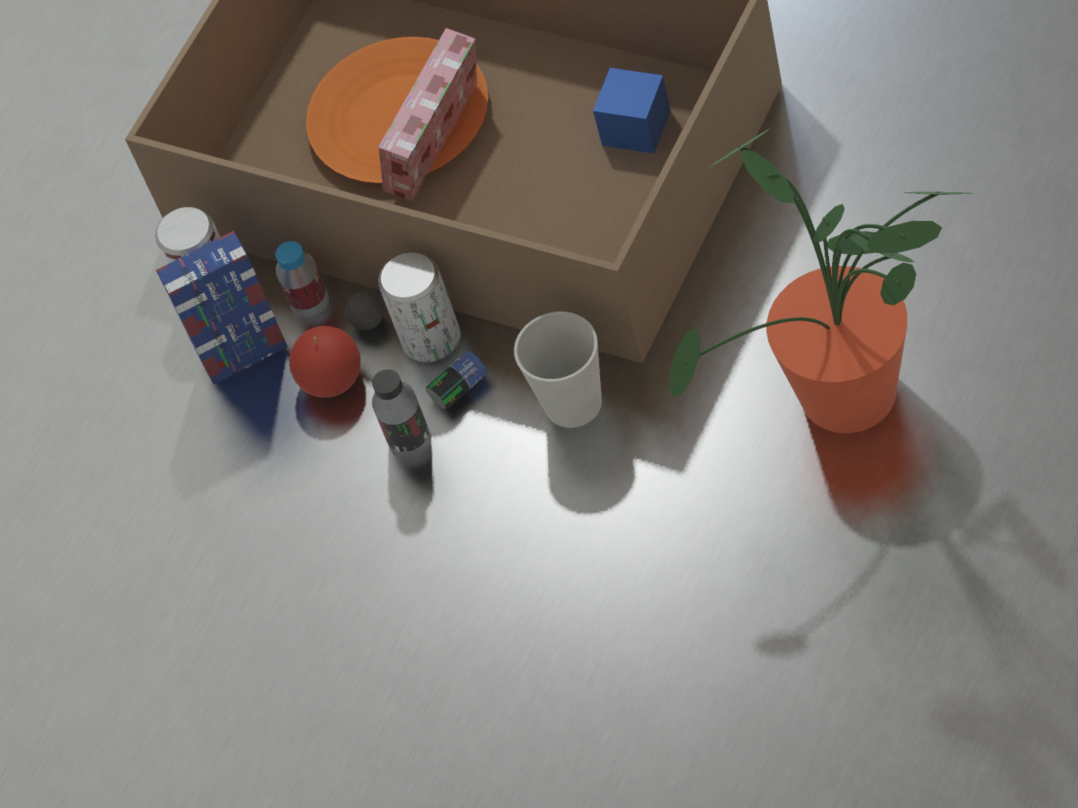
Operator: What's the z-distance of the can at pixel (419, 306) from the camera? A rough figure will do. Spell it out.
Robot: ten feet
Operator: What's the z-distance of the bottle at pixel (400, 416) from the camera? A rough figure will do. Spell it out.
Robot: ten feet
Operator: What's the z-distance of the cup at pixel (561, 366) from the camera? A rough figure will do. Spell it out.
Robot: ten feet
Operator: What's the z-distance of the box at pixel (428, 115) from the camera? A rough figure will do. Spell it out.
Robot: eleven feet
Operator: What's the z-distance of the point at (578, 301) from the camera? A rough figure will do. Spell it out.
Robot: ten feet
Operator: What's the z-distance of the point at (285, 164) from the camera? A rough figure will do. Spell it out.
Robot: eleven feet
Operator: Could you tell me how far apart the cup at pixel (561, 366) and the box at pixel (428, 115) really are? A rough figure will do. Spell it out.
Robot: one foot
